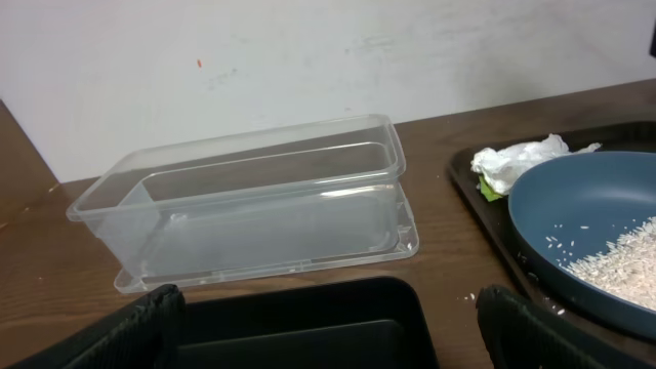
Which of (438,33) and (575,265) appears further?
(438,33)

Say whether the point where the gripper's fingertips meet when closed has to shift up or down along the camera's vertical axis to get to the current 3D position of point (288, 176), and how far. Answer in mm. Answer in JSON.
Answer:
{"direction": "up", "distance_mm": 44}

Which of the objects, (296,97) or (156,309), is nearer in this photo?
(156,309)

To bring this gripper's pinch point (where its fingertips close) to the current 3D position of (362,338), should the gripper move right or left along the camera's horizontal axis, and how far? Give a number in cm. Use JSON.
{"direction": "right", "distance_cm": 2.5}

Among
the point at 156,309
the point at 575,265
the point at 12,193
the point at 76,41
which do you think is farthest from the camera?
the point at 12,193

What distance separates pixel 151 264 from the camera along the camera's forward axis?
34.6 cm

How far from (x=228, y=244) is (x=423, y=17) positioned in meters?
0.450

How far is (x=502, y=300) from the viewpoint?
8.2cm

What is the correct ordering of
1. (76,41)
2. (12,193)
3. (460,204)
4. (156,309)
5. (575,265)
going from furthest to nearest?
(12,193) > (76,41) > (460,204) > (575,265) > (156,309)

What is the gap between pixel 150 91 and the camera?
561mm

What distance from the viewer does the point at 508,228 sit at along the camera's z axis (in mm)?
327

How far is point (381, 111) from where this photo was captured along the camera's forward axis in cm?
59.6

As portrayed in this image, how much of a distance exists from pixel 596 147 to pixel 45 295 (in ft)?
2.240

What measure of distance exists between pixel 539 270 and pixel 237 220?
265mm

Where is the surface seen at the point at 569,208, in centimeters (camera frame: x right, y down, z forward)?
(23.6, 2.3, 32.6)

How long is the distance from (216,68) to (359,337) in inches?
18.65

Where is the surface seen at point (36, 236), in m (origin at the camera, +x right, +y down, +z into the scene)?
(-0.437, 0.076, 0.489)

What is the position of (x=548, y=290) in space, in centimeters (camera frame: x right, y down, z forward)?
(16.9, 8.2, 25.5)

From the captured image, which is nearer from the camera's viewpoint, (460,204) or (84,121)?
(460,204)

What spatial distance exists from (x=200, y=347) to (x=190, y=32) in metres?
0.461

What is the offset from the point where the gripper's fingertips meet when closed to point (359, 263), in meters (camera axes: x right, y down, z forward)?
(0.029, 0.043, 0.231)

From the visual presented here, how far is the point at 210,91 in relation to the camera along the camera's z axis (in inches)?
22.26

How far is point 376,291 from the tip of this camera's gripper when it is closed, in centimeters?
17.0

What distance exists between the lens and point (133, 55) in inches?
20.94

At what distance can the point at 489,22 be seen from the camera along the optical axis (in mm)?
530

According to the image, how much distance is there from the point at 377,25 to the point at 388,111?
0.144m

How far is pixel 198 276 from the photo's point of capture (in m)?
0.345
